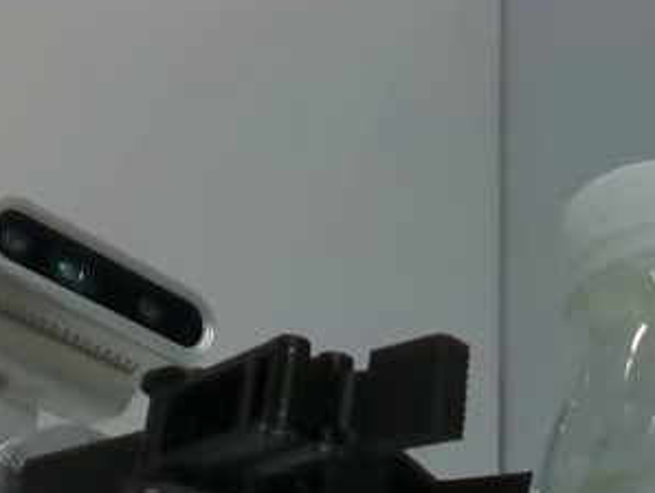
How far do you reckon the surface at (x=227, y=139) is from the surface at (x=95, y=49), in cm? Around 9.8 cm.
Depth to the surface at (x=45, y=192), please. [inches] 32.5 in.
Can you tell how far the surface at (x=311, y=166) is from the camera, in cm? 88.8 cm, roughly.
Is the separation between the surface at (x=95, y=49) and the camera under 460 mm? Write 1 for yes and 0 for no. 0
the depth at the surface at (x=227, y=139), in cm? Maybe 86.8 cm.
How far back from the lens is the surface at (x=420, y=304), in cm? I'd estimate 91.2 cm.
